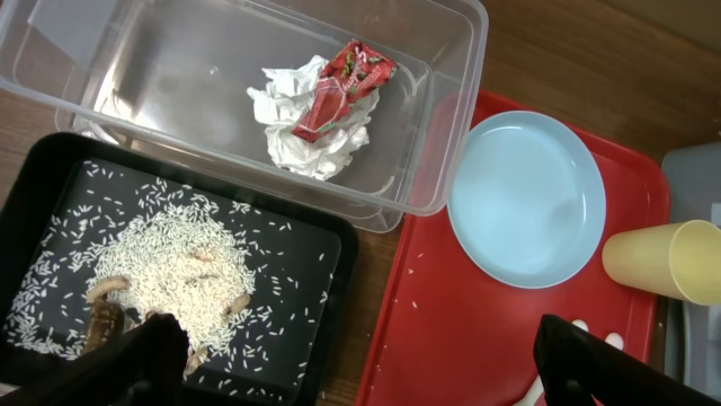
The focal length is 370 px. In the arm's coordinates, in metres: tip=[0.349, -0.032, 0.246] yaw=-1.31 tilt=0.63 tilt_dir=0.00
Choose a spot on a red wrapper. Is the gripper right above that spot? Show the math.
Red wrapper: pixel (362, 69)
Spot straight below the gripper: (308, 279)
Gap right in the image ≈ 0.044 m
Gap up in the image ≈ 0.201 m
Image right, in the arm's axes = (cos(yaw), sin(yaw)) = (cos(-1.31), sin(-1.31)) = (0.258, -0.966)
Image up, in the arm's axes = (-sin(yaw), cos(yaw)) = (0.966, 0.258)
Move = gap right × image right + gap up × image up = 0.044 × (0.258, -0.966) + 0.201 × (0.966, 0.258) = (0.206, 0.009) m
New position = tip + move = (0.349, -0.032) + (0.206, 0.009) = (0.555, -0.023) m
Length of the move = √(0.206² + 0.009²) = 0.206 m
Lined up (within 0.02 m)? 0.206 ≥ 0.02, so no
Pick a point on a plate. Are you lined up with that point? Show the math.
Plate: pixel (526, 203)
Spot straight below the gripper: (308, 279)
Gap right in the image ≈ 0.232 m
Gap up in the image ≈ 0.081 m
Image right, in the arm's axes = (cos(yaw), sin(yaw)) = (cos(-1.31), sin(-1.31)) = (0.258, -0.966)
Image up, in the arm's axes = (-sin(yaw), cos(yaw)) = (0.966, 0.258)
Move = gap right × image right + gap up × image up = 0.232 × (0.258, -0.966) + 0.081 × (0.966, 0.258) = (0.138, -0.203) m
New position = tip + move = (0.349, -0.032) + (0.138, -0.203) = (0.487, -0.235) m
Length of the move = √(0.138² + (-0.203)²) = 0.245 m
Lined up (within 0.02 m)? 0.245 ≥ 0.02, so no
